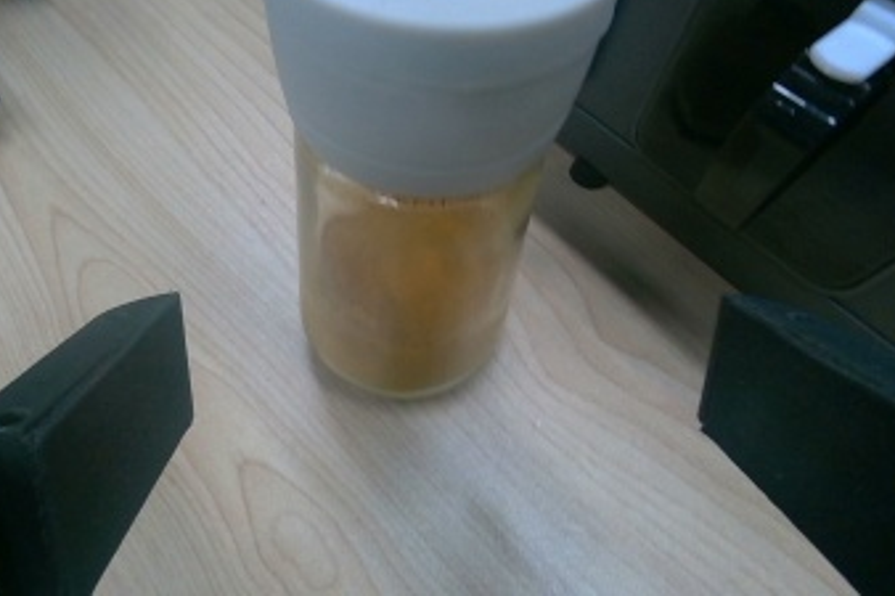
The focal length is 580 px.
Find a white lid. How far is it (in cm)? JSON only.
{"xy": [435, 49], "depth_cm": 7.1}
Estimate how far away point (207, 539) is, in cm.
15.4
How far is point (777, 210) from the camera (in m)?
0.161
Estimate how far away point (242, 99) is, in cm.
24.0
